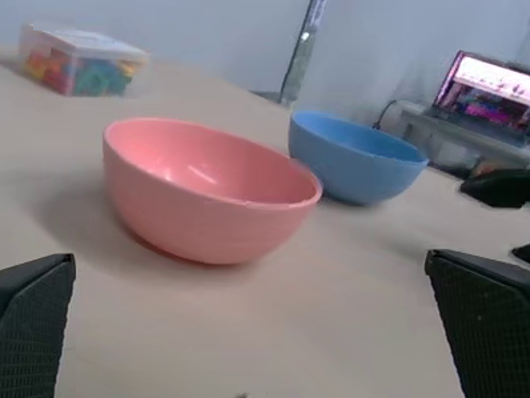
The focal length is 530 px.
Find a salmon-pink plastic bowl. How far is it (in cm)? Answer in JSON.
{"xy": [184, 195], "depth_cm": 25.3}
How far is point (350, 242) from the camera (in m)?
0.39
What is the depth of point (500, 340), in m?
0.08
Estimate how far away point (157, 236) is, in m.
0.28
